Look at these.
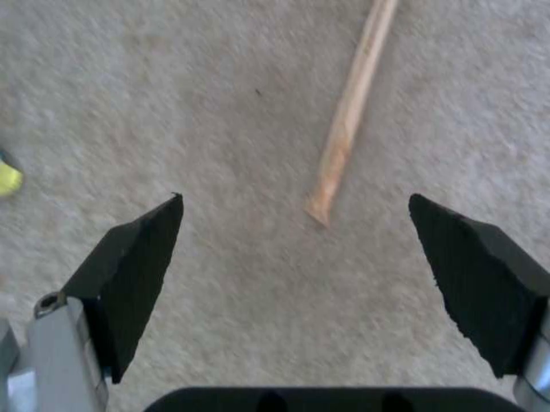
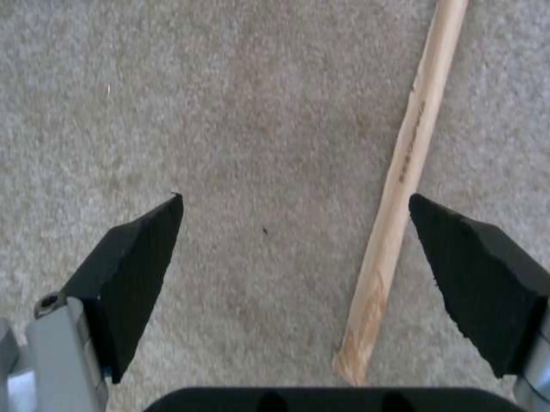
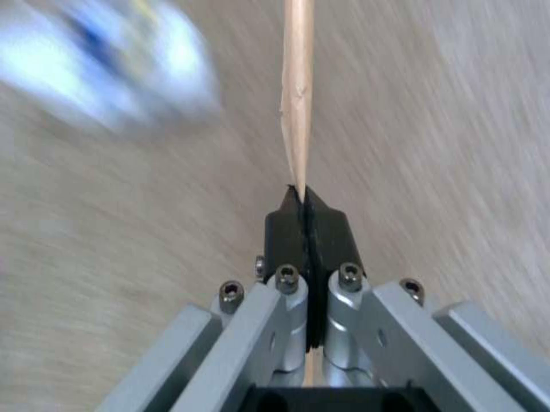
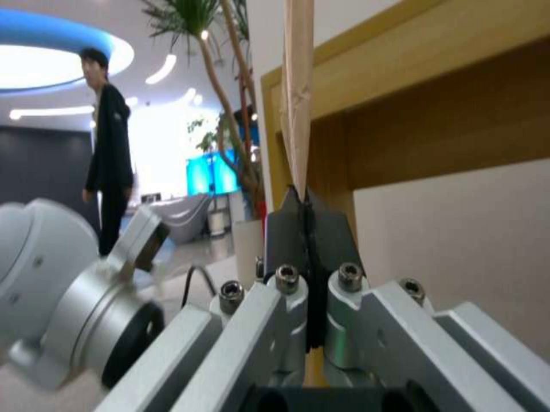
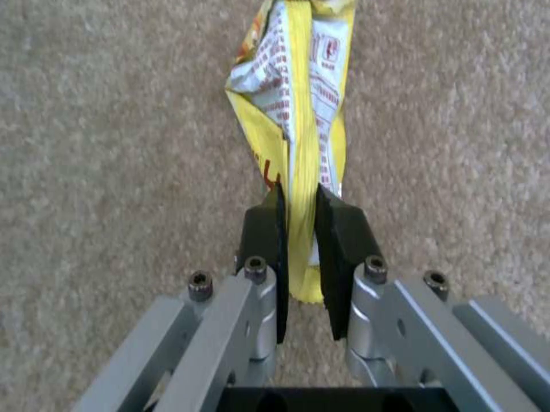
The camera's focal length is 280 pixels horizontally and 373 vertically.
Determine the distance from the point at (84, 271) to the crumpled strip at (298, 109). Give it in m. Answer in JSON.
{"result_m": 0.114}
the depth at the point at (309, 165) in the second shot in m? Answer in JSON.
{"result_m": 0.180}
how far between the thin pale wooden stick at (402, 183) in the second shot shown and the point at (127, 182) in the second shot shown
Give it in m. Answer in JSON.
{"result_m": 0.182}
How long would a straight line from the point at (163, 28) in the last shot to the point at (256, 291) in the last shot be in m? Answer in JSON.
{"result_m": 0.129}
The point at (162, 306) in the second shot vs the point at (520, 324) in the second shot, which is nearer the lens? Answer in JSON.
{"result": "point at (520, 324) in the second shot"}
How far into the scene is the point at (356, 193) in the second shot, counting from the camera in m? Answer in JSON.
{"result_m": 0.179}
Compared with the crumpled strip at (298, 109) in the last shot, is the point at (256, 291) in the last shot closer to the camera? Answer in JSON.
{"result": true}
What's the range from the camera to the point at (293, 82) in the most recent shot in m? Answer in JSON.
{"result_m": 0.118}
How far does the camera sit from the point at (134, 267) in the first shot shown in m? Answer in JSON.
{"result_m": 0.086}
